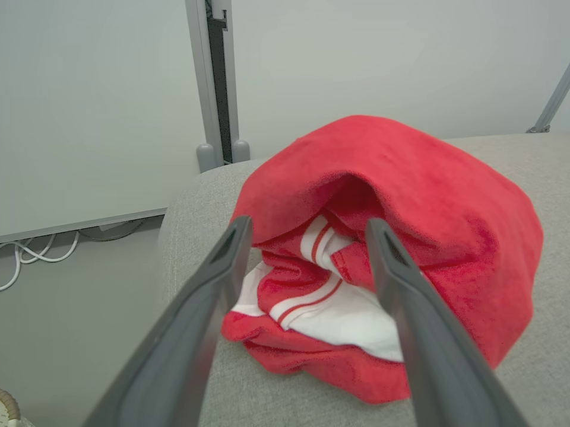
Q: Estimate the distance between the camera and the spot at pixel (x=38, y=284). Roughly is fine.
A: 66 cm
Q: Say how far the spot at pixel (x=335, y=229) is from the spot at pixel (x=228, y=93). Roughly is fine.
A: 54 cm
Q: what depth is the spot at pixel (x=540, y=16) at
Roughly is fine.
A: 65 cm
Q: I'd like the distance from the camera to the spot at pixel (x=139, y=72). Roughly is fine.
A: 54 cm
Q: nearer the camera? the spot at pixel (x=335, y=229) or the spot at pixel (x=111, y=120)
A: the spot at pixel (x=335, y=229)
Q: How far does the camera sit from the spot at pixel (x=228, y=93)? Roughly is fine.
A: 61 cm
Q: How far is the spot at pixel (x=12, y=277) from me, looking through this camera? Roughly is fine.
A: 67 cm
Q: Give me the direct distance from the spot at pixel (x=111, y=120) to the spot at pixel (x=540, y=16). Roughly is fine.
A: 104 cm
